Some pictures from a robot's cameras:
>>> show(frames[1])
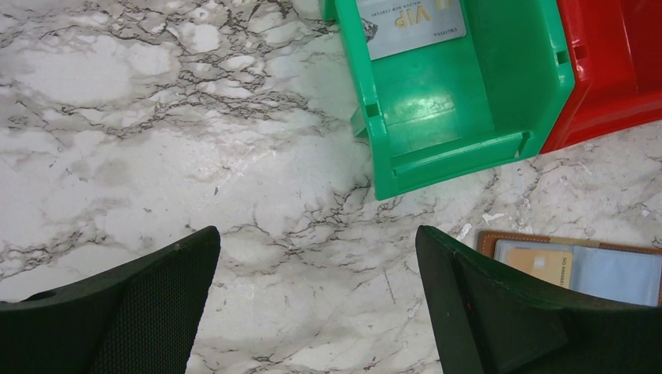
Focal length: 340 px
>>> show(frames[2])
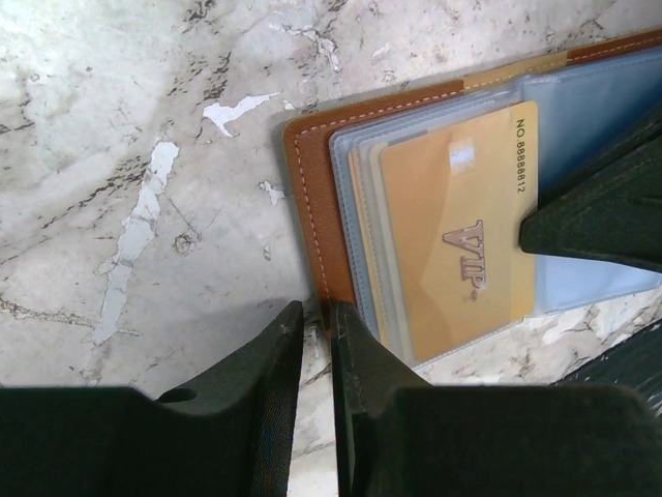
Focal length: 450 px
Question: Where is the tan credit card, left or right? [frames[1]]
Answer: right

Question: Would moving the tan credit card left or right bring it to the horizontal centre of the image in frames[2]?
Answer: left

